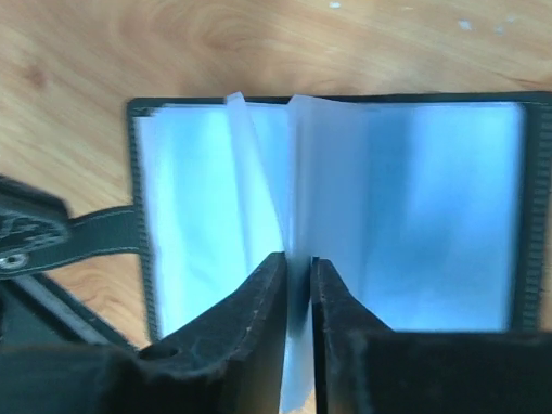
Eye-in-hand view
Looking through the camera, point (406,246) is about 167 mm away.
Depth-wise, of point (74,318) and point (105,217), the nearer is point (105,217).
From the look of it, point (264,309) is 100 mm from the camera.
When point (445,324) and point (216,361) are compared by camera distance, the farther is point (445,324).
